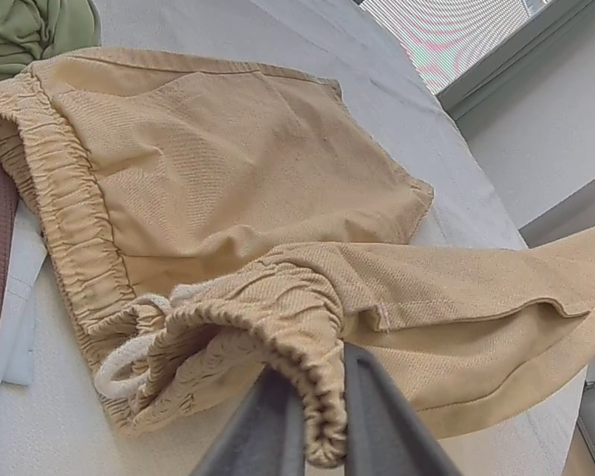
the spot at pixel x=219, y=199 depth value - 22.7 cm
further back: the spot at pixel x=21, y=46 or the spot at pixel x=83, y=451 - the spot at pixel x=21, y=46
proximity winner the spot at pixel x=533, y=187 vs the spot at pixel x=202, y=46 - the spot at pixel x=202, y=46
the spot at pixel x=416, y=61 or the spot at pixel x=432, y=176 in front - the spot at pixel x=432, y=176
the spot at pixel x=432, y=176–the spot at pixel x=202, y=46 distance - 49.5 cm
